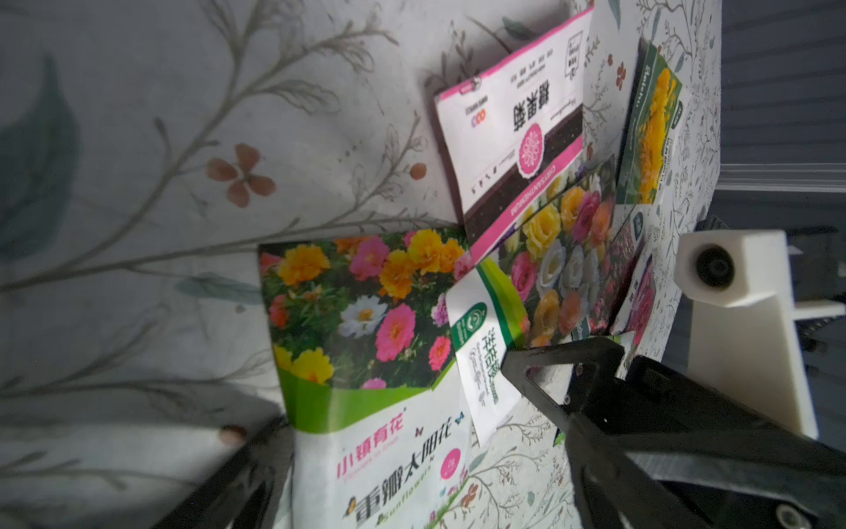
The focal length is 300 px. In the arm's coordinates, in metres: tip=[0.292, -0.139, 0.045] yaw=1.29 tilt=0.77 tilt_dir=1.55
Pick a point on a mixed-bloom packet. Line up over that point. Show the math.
Mixed-bloom packet: pixel (354, 294)
Spot straight below the gripper: (375, 389)
Gap right in the image ≈ -0.006 m
Gap up in the image ≈ 0.038 m
Image right, in the arm's axes = (cos(yaw), sin(yaw)) = (cos(1.29), sin(1.29)) = (0.277, 0.961)
Image up, in the arm's axes = (-sin(yaw), cos(yaw)) = (-0.961, 0.277)
Move = gap right · image right + gap up · image up = -0.006 · (0.277, 0.961) + 0.038 · (-0.961, 0.277) = (-0.038, 0.005) m
Goal = tip + move = (0.292, -0.139) + (-0.038, 0.005) = (0.254, -0.134) m
Length of the move = √((-0.038)² + 0.005²) = 0.038 m
Lined up before the move (within 0.02 m)? 0.038 ≥ 0.02, so no
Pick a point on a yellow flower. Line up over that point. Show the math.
Yellow flower: pixel (304, 263)
Spot straight below the gripper: (375, 389)
Gap right in the image ≈ -0.021 m
Gap up in the image ≈ 0.050 m
Image right, in the arm's axes = (cos(yaw), sin(yaw)) = (cos(1.29), sin(1.29)) = (0.277, 0.961)
Image up, in the arm's axes = (-sin(yaw), cos(yaw)) = (-0.961, 0.277)
Move = gap right · image right + gap up · image up = -0.021 · (0.277, 0.961) + 0.050 · (-0.961, 0.277) = (-0.054, -0.006) m
Goal = tip + move = (0.292, -0.139) + (-0.054, -0.006) = (0.238, -0.145) m
Length of the move = √((-0.054)² + (-0.006)²) = 0.054 m
Lined up before the move (within 0.02 m)? 0.054 ≥ 0.02, so no
